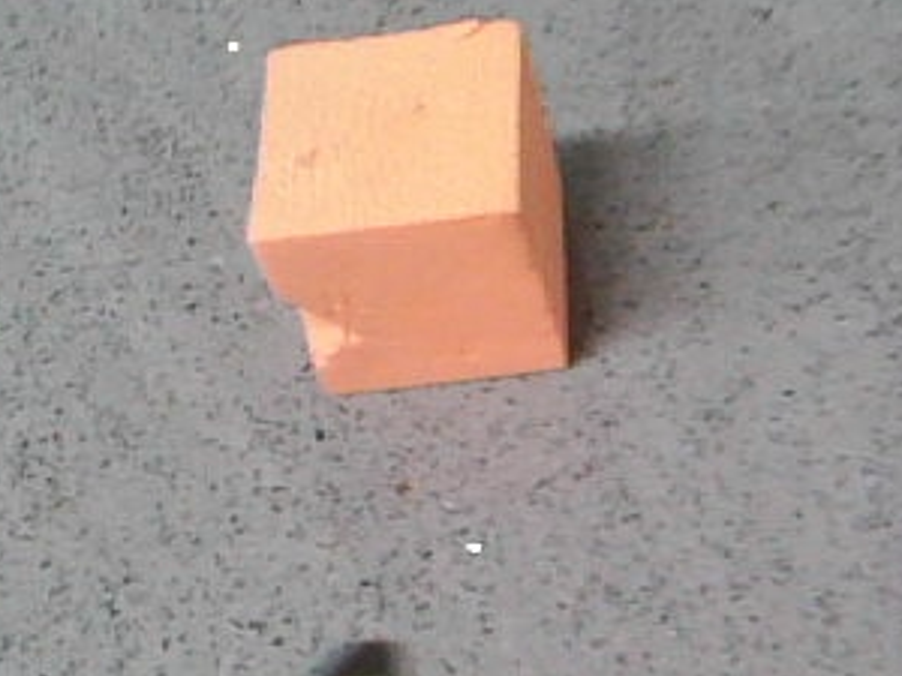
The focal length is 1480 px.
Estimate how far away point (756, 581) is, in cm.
32.4
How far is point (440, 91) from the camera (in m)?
0.334
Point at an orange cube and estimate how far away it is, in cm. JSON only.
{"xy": [410, 205], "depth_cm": 31.4}
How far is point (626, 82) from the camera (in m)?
0.416
